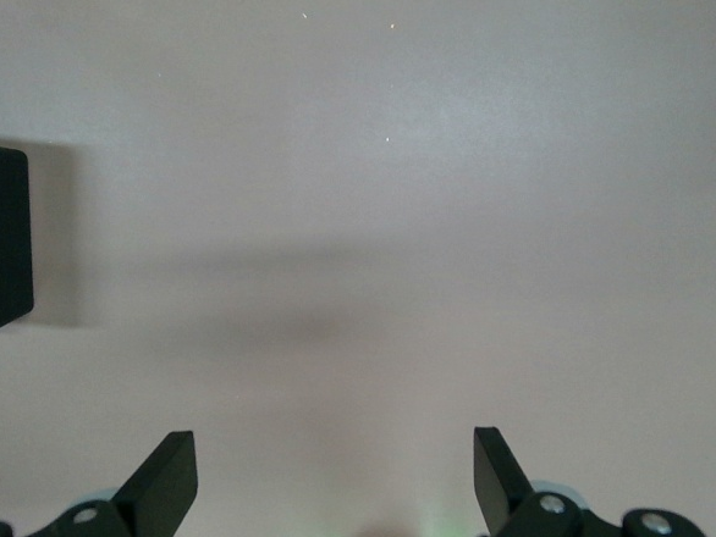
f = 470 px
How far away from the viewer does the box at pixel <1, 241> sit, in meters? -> That's 0.590 m.
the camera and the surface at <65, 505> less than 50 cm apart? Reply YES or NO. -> NO
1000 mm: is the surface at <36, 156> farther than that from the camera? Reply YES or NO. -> NO
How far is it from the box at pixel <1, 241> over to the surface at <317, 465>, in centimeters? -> I get 51.5 cm.
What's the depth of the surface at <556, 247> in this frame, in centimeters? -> It's roughly 61.3 cm from the lens.
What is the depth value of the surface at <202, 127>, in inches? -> The surface at <202, 127> sits about 24.1 in away.
